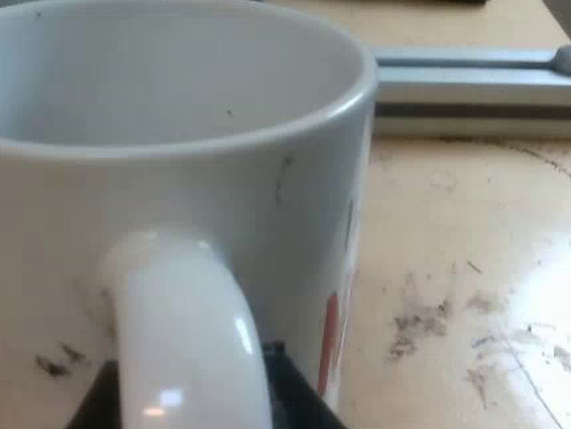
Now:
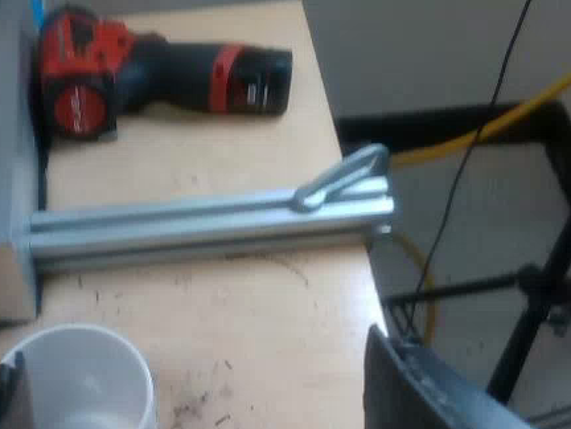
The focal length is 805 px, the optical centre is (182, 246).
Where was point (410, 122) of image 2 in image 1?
hidden
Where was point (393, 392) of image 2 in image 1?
on the gripper
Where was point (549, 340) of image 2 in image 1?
out of view
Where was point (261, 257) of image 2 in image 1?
[493, 143]
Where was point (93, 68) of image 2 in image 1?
out of view
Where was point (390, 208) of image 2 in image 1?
out of view
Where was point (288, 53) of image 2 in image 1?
out of view
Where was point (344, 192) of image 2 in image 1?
out of view
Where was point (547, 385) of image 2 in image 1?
out of view
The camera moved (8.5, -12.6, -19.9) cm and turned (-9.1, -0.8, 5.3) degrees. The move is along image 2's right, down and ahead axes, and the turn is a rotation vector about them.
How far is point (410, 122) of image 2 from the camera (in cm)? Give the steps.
Match in image 1: hidden, so can't triangulate
Depth ≈ 161.4 cm
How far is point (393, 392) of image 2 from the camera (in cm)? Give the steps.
Match in image 1: it moves with the camera, so can't triangulate
Depth ≈ 11.0 cm
